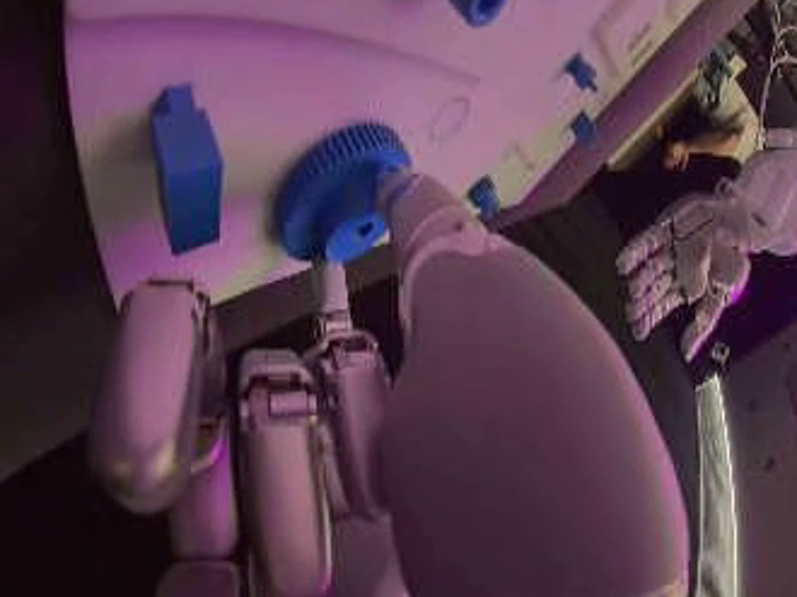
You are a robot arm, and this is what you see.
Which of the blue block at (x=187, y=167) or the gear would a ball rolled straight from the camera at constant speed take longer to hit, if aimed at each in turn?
the gear

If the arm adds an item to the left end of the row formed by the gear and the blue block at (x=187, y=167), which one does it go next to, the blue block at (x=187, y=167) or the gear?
the blue block

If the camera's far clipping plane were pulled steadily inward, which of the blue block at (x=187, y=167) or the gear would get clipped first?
the gear

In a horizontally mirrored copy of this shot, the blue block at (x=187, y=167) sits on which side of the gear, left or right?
right

